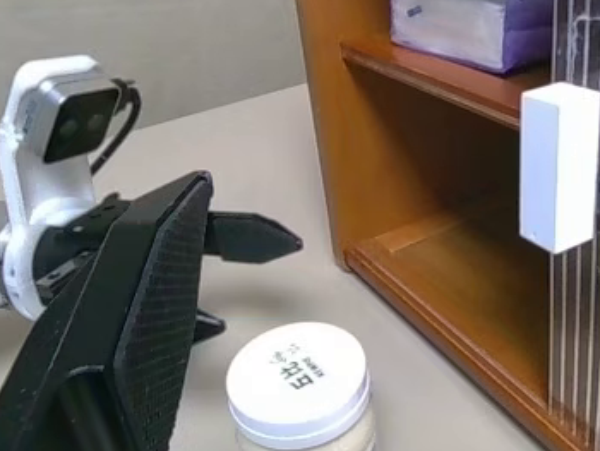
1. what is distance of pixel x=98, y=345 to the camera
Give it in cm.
7.3 cm.
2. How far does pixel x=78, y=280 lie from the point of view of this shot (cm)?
8.1 cm.
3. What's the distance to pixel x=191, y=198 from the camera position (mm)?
101 mm.
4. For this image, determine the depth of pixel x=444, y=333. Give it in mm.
380 mm.
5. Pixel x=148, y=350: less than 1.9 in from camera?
No.
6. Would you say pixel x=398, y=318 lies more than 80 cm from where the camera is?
No.
